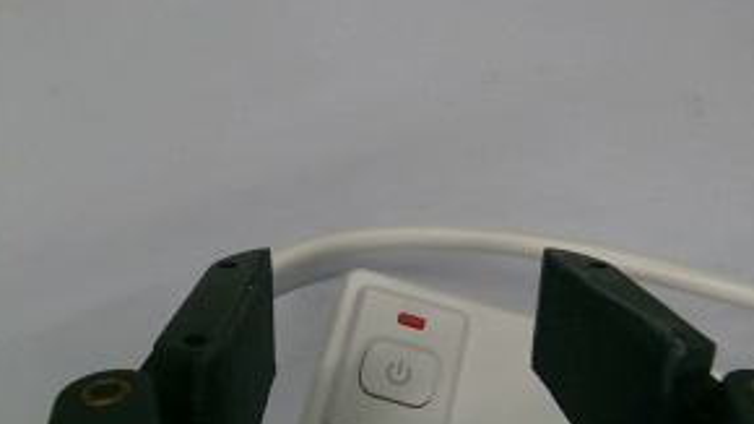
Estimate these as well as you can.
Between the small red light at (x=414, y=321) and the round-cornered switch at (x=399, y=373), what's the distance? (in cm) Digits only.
1.4
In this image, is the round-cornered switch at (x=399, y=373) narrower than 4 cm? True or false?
true
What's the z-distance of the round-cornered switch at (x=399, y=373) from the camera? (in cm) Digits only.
13.5
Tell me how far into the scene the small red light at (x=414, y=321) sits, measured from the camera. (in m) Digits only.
0.140
